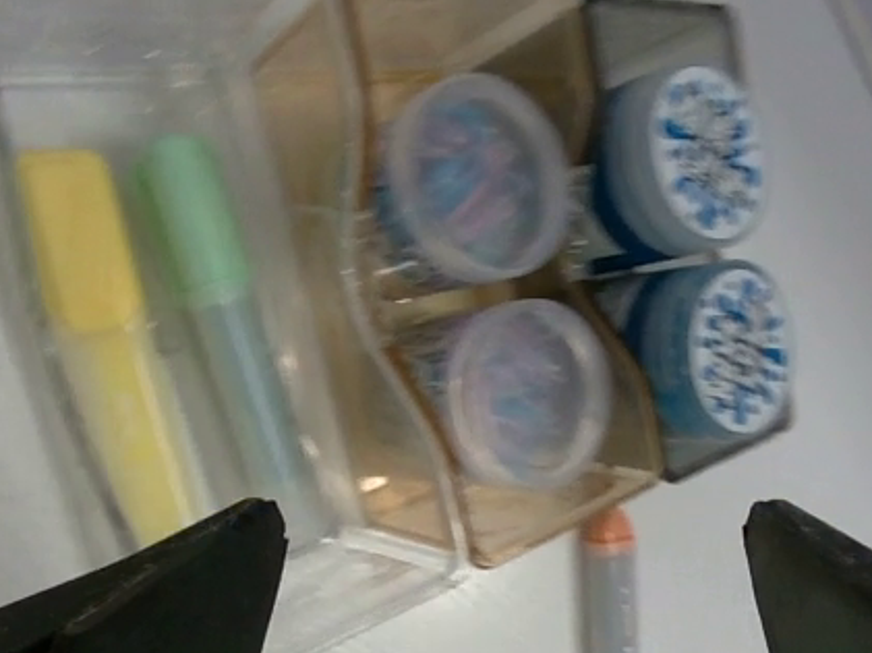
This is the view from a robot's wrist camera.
(1) If the green cap seen at column 177, row 175 is tapped gently on its left side as the camera sees it, so it shifts a bit, are the orange cap seen at column 609, row 533 and the green cap seen at column 177, row 175 further apart or closer together afterwards?
Solution: Closer together.
(2) If the orange cap seen at column 609, row 533 and the green cap seen at column 177, row 175 were slid sideways until both sat on one line of sight from the camera, which would block the view of the other, the green cap seen at column 177, row 175 or the orange cap seen at column 609, row 533?
Solution: The green cap.
(3) Coming at the green cap seen at column 177, row 175 from the side opposite the orange cap seen at column 609, row 533: is that the left or right in the camera image?
Solution: Left.
(4) Sweeping your gaze up the frame from its lower edge, which would you notice first, the green cap seen at column 177, row 175 or the orange cap seen at column 609, row 533?
Solution: The orange cap.
